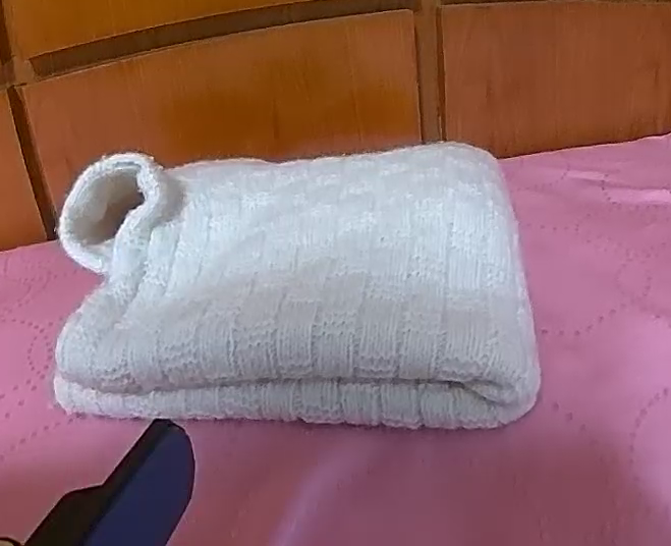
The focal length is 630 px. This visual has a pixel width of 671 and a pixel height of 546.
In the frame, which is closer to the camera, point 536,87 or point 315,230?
point 315,230

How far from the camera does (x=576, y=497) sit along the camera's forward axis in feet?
0.681

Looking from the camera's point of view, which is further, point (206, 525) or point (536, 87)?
point (536, 87)

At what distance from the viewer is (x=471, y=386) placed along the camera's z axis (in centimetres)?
23.1

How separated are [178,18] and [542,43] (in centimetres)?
33.8

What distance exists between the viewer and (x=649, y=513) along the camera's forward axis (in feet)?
0.635

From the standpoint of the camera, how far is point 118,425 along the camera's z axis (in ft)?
0.920

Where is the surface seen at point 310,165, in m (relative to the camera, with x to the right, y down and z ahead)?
(-0.015, -0.059, 0.342)

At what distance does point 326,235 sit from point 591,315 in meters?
0.146

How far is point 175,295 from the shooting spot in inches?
10.91

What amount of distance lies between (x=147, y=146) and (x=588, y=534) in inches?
18.28

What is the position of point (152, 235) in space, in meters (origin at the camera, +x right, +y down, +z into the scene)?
(-0.094, -0.018, 0.309)

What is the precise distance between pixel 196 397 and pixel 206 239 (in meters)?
0.081

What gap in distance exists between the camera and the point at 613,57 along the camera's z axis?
573 mm

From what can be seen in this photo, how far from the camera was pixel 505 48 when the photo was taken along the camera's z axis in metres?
0.548

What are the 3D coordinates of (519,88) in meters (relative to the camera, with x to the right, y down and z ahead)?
(0.176, -0.180, 0.573)

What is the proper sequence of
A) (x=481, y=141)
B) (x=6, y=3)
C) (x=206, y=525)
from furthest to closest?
(x=481, y=141)
(x=6, y=3)
(x=206, y=525)

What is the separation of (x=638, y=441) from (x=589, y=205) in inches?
11.01

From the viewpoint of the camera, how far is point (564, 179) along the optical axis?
531 mm

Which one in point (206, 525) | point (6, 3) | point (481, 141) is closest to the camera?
point (206, 525)

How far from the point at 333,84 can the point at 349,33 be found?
48 mm

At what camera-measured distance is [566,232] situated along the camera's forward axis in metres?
0.420
